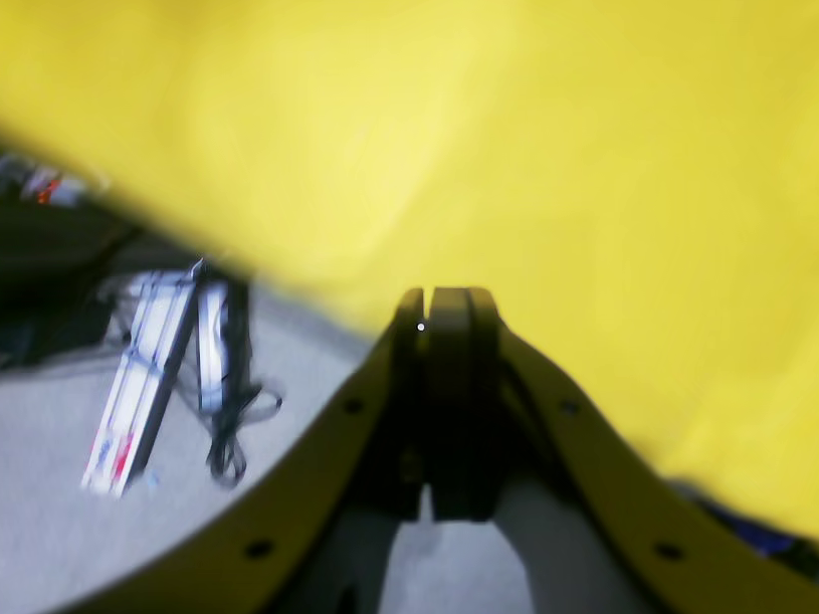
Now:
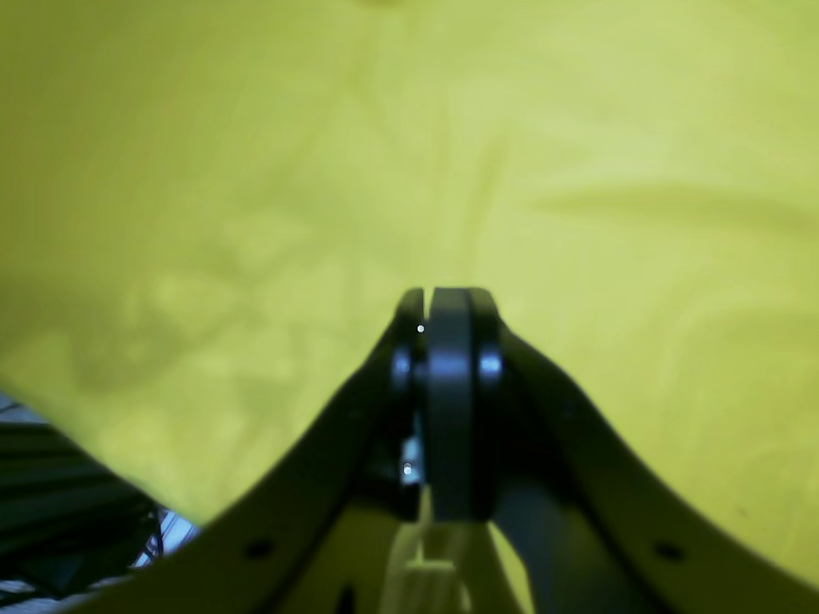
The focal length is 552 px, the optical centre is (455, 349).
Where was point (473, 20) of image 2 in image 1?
out of view
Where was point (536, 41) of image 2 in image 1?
out of view
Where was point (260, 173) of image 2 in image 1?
out of view
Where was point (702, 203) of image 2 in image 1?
out of view
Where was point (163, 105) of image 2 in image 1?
out of view
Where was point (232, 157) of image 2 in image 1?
out of view
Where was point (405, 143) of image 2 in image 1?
out of view
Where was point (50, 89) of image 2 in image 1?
out of view
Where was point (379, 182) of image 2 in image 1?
out of view
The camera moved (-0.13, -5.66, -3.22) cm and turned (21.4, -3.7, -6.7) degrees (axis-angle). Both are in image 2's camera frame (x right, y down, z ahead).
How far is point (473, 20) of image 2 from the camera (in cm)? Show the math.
Match in image 1: out of view, so can't triangulate
Depth ≈ 23.0 cm
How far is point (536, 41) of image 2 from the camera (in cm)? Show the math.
Match in image 1: out of view, so can't triangulate
Depth ≈ 23.2 cm
